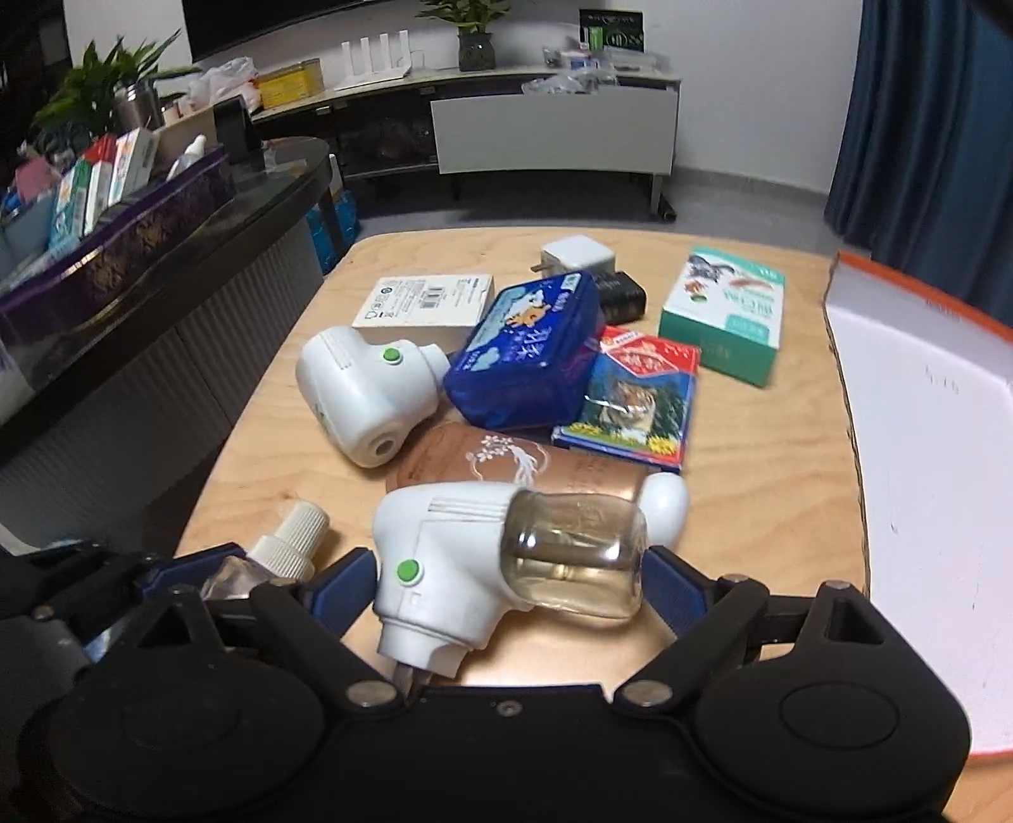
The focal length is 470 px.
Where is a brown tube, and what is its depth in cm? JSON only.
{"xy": [451, 452], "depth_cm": 20.7}
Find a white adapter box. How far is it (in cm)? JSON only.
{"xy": [427, 309], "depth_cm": 26.5}
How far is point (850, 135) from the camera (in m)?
1.07
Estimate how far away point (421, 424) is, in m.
0.23
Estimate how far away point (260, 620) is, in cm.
7.3
